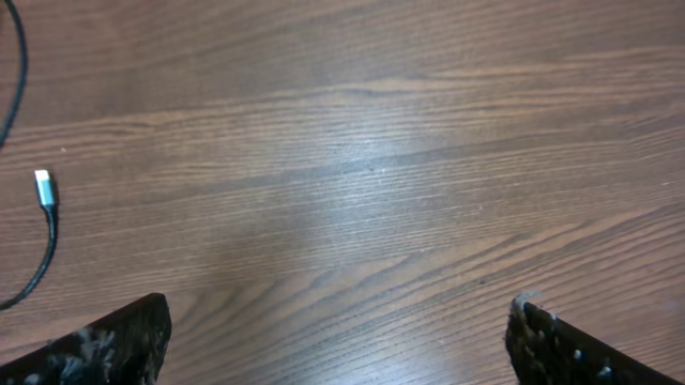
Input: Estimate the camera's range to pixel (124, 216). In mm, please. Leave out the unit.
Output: 289
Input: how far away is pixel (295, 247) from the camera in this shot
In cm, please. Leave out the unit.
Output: 30.2
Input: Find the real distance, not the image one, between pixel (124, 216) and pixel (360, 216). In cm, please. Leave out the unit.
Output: 19.9
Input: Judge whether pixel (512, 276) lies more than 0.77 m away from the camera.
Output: no
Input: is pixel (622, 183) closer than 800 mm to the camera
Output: yes
